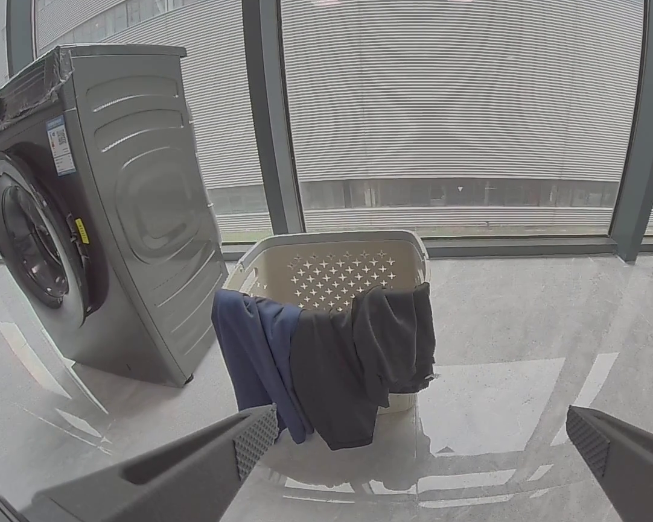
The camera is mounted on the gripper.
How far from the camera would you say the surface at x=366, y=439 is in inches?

22.1

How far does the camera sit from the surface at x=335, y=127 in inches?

46.1

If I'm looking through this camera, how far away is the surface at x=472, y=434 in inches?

22.8

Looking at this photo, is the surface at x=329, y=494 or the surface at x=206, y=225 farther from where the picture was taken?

surface at x=206, y=225

